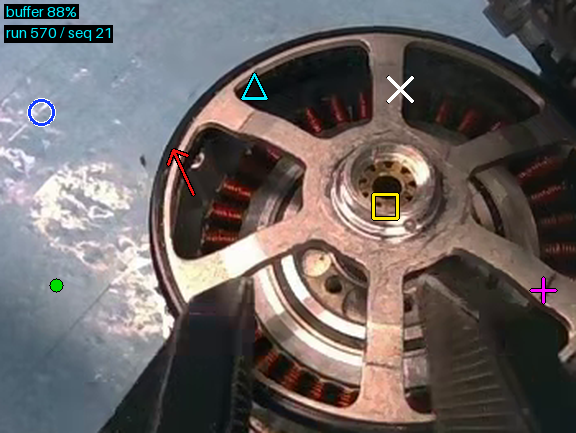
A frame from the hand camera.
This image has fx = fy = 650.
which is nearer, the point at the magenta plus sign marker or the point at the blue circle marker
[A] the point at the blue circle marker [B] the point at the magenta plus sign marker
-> [B]
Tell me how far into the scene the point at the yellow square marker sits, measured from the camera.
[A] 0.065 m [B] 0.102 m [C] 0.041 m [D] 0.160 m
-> [B]
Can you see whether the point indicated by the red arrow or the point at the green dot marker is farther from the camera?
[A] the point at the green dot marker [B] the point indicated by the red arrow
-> [A]
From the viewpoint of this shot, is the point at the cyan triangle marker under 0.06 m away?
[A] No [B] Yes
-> [A]
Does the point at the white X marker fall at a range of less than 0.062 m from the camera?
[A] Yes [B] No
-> [B]
